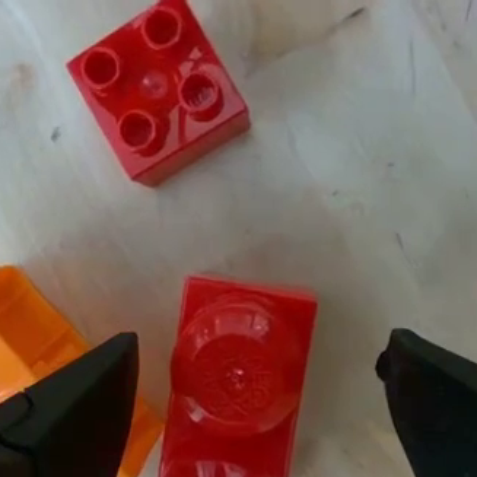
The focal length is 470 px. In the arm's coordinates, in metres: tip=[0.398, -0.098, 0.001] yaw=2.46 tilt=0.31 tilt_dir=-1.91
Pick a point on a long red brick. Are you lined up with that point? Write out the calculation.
Long red brick: at (235, 394)
Spot straight below the gripper: (260, 349)
Offset right in the image ≈ -0.005 m
Offset up in the image ≈ -0.004 m
Image right, in the arm's axes = (cos(yaw), sin(yaw)) = (cos(2.46), sin(2.46)) = (-0.777, 0.630)
Image up, in the arm's axes = (-sin(yaw), cos(yaw)) = (-0.630, -0.777)
Move = offset right * image right + offset up * image up = -0.005 * (-0.777, 0.630) + (-0.004) * (-0.630, -0.777) = (0.006, 0.000) m
New position = tip + move = (0.398, -0.098) + (0.006, 0.000) = (0.404, -0.098) m
Distance to move = sqrt(0.006^2 + 0.000^2) = 0.006 m
Lined up (within 0.02 m)? 0.006 < 0.02, so yes
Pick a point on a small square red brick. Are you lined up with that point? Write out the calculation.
Small square red brick: at (158, 88)
Spot straight below the gripper: (260, 349)
Offset right in the image ≈ -0.023 m
Offset up in the image ≈ 0.060 m
Image right, in the arm's axes = (cos(yaw), sin(yaw)) = (cos(2.46), sin(2.46)) = (-0.777, 0.630)
Image up, in the arm's axes = (-sin(yaw), cos(yaw)) = (-0.630, -0.777)
Move = offset right * image right + offset up * image up = -0.023 * (-0.777, 0.630) + 0.060 * (-0.630, -0.777) = (-0.020, -0.061) m
New position = tip + move = (0.398, -0.098) + (-0.020, -0.061) = (0.378, -0.159) m
Distance to move = sqrt((-0.020)^2 + (-0.061)^2) = 0.064 m
Lined up (within 0.02 m)? 0.064 >= 0.02, so no
